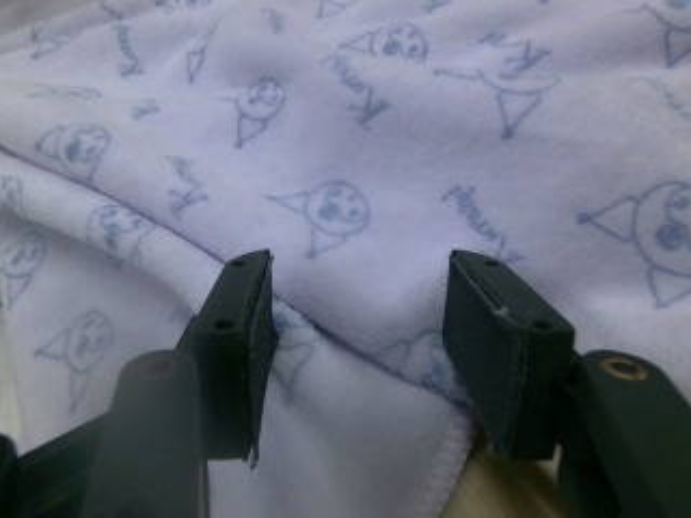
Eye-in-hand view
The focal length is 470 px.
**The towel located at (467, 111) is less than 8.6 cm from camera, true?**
No.

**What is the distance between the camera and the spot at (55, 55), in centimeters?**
20.5 cm.

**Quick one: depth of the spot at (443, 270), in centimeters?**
11.4 cm.

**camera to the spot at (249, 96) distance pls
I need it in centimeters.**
17.1 cm.

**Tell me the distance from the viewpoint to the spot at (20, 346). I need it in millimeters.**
153 mm.

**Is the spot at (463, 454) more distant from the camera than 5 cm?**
Yes.

